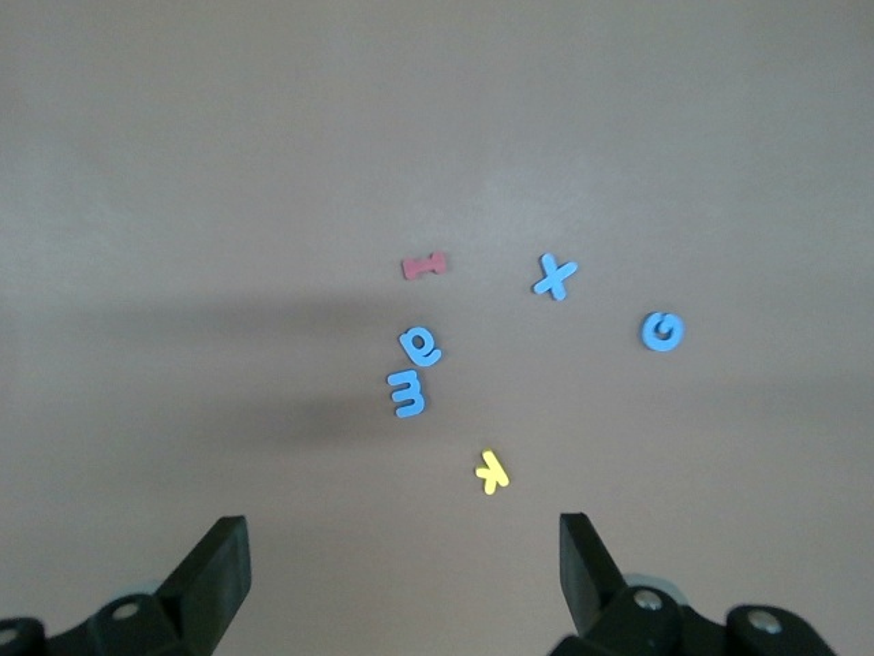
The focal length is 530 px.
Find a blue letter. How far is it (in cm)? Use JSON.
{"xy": [424, 356], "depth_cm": 43.3}
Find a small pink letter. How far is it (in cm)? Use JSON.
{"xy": [434, 263], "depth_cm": 42.4}
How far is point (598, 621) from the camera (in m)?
0.10
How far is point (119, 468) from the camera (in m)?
0.45
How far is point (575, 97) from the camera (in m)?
0.41
